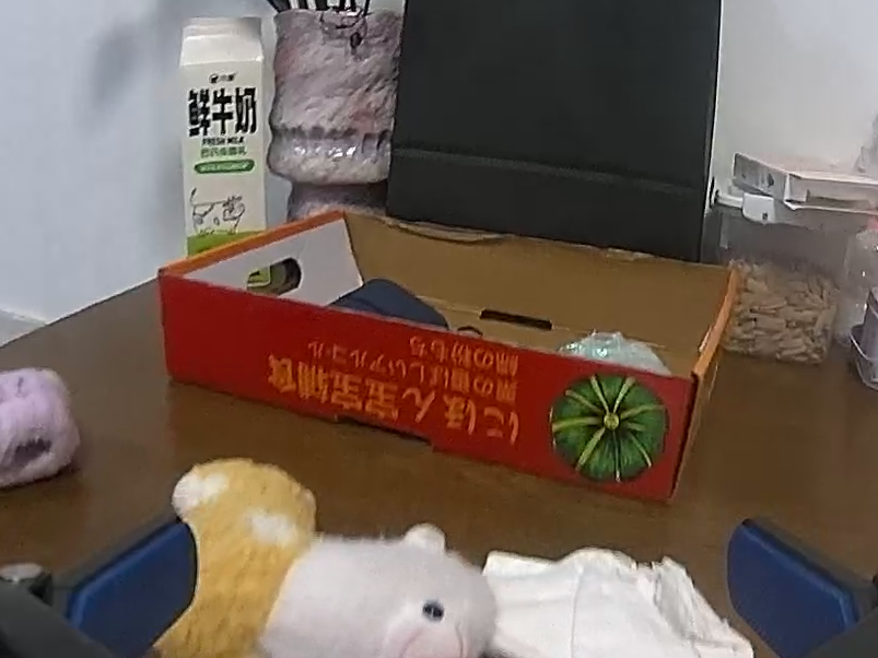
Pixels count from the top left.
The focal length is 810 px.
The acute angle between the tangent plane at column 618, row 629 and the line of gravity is 85 degrees.
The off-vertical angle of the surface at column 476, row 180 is 5 degrees.
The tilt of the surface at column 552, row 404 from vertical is 2 degrees.
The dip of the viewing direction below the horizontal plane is 20 degrees.
